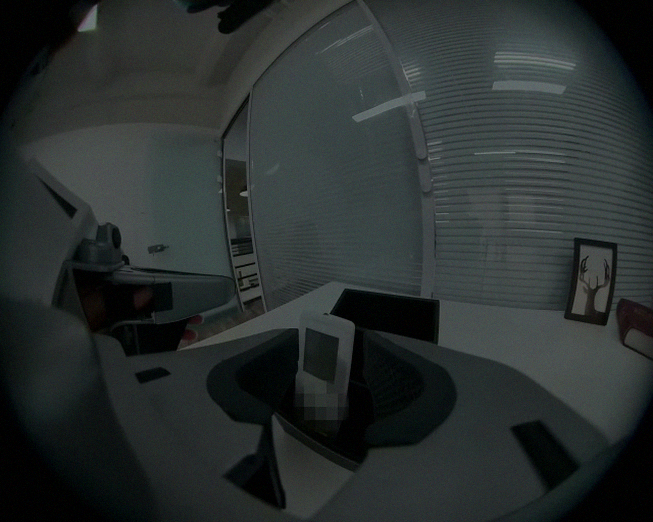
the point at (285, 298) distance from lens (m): 0.97
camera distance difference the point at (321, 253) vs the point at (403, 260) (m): 0.22
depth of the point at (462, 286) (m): 0.36
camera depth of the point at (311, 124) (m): 0.56
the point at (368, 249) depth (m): 0.53
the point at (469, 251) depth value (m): 0.33
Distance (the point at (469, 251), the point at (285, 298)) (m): 0.97
